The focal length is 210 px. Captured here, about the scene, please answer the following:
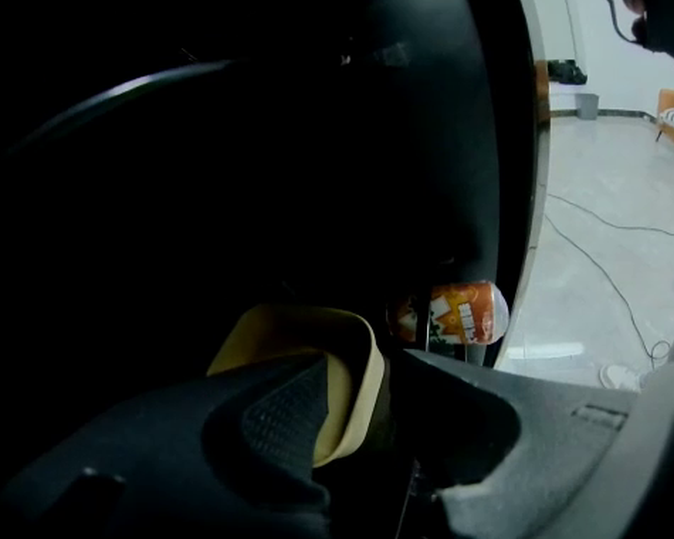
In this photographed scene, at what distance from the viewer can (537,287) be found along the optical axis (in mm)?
709

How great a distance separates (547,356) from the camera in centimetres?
54.6

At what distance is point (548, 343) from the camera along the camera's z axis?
0.567 metres

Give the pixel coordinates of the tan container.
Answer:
[369, 386]

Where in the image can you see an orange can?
(466, 314)

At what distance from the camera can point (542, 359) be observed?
1.805 feet
